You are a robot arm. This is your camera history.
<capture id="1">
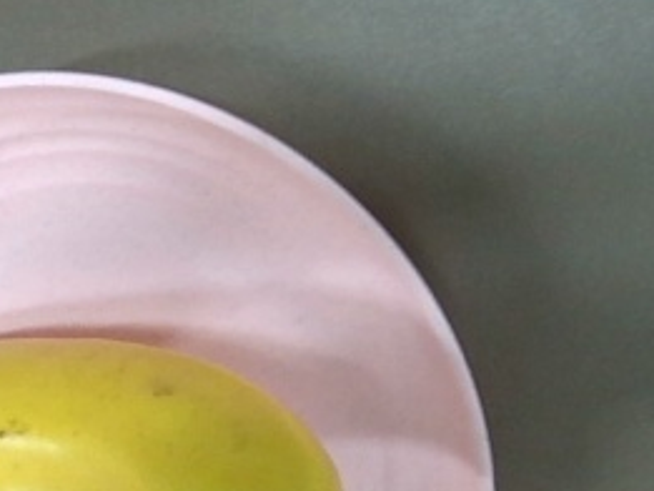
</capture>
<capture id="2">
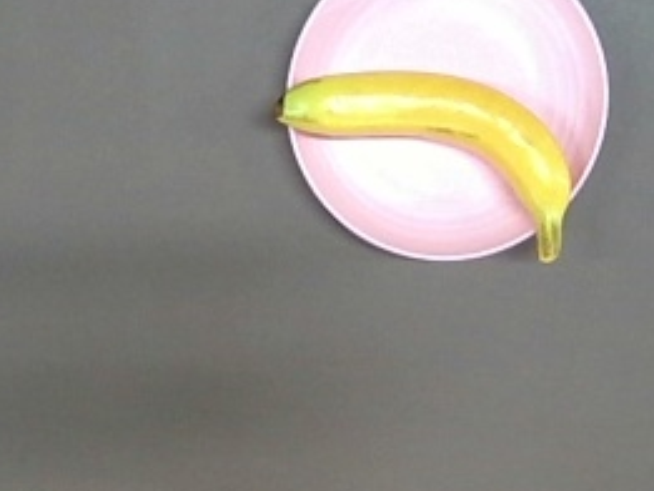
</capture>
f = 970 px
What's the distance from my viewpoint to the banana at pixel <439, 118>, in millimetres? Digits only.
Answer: 583
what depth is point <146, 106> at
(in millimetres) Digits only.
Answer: 627
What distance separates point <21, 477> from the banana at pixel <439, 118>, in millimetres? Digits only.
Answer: 376
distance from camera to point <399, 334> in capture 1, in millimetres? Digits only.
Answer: 222
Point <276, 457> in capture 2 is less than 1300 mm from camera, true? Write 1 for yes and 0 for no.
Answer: 1
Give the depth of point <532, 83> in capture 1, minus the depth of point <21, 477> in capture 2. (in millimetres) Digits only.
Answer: -446
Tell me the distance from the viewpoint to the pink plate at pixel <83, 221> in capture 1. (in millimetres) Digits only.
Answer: 236
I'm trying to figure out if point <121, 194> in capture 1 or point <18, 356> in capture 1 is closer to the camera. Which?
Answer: point <18, 356> in capture 1
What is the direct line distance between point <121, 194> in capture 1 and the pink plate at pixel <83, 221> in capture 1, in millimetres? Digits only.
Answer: 13
